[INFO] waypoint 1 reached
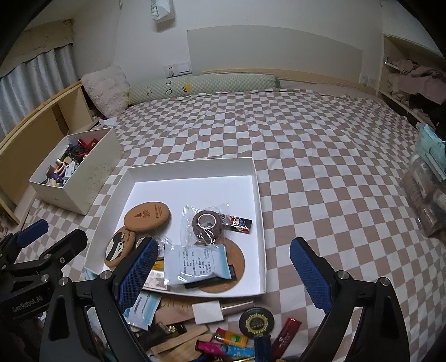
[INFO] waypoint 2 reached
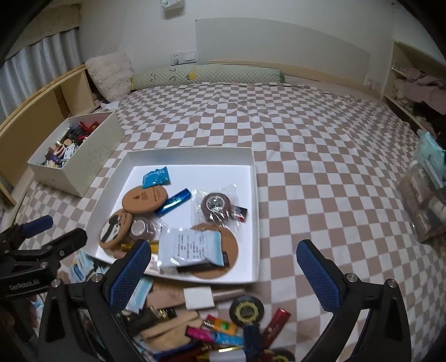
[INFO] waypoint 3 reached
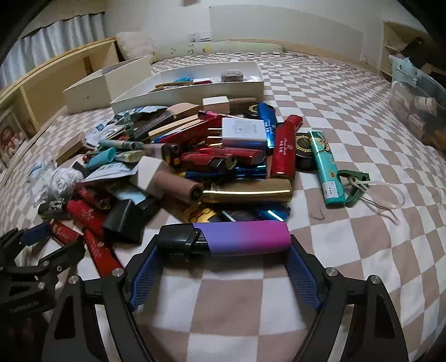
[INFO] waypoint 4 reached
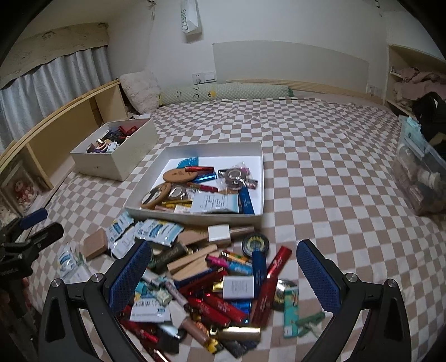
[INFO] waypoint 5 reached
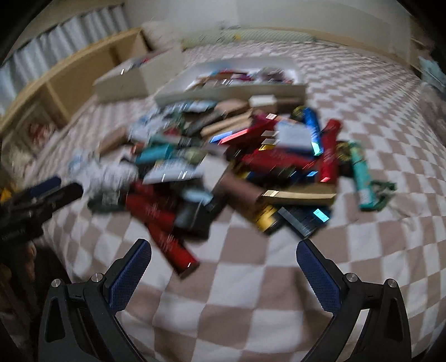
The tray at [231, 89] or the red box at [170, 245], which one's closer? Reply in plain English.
Comparing the red box at [170, 245] with the tray at [231, 89], the nearer to the camera is the red box.
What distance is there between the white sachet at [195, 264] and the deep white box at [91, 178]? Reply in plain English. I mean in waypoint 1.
As the crow flies, the white sachet at [195, 264] to the deep white box at [91, 178] is 38cm.
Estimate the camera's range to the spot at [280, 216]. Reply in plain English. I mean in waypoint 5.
The image puts the spot at [280, 216] at a depth of 15cm.
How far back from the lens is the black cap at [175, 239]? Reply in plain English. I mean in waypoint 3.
The distance from the camera to the black cap at [175, 239] comes out to 10cm.
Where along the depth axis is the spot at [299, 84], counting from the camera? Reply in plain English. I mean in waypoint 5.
The image puts the spot at [299, 84] at a depth of 22cm.
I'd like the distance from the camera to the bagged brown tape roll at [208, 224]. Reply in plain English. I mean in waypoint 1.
The bagged brown tape roll at [208, 224] appears at a camera distance of 27cm.
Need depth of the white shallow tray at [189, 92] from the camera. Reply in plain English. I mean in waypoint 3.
Along the camera's viewing axis, the white shallow tray at [189, 92] is 25cm out.
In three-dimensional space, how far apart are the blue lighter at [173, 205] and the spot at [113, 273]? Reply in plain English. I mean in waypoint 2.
Taking depth into account, the blue lighter at [173, 205] and the spot at [113, 273] are 26cm apart.
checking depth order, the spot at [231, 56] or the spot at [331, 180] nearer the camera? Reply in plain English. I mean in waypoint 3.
Comparing the spot at [231, 56] with the spot at [331, 180], the nearer to the camera is the spot at [331, 180].
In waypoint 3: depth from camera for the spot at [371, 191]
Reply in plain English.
Measured from the camera, the spot at [371, 191] is 13cm away.
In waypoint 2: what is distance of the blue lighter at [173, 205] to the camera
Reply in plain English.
In camera coordinates, the blue lighter at [173, 205] has a depth of 32cm.
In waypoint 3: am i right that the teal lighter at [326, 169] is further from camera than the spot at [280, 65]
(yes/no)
No.
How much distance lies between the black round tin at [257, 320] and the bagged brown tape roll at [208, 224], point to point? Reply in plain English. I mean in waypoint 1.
Between the black round tin at [257, 320] and the bagged brown tape roll at [208, 224], the distance is 17cm.
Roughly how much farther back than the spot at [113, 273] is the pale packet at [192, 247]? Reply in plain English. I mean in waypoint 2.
Measured from the camera, the pale packet at [192, 247] sits behind the spot at [113, 273] by 18cm.
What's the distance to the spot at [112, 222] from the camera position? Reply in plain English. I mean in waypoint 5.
The spot at [112, 222] appears at a camera distance of 19cm.
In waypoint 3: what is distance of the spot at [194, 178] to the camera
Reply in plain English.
The depth at the spot at [194, 178] is 14cm.
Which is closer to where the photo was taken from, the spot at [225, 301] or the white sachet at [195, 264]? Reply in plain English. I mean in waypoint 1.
The nearer to the camera, of the spot at [225, 301] and the white sachet at [195, 264], is the spot at [225, 301].
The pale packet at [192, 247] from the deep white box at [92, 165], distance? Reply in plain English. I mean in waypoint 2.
In the real scene, the pale packet at [192, 247] and the deep white box at [92, 165] are separated by 39cm, point to point.
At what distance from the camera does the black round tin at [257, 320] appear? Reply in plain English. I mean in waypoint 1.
Relative to the camera, the black round tin at [257, 320] sits at a depth of 18cm.
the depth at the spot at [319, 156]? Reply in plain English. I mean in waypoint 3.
The depth at the spot at [319, 156] is 14cm.
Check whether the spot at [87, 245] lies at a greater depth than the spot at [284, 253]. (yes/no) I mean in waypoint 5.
Yes.
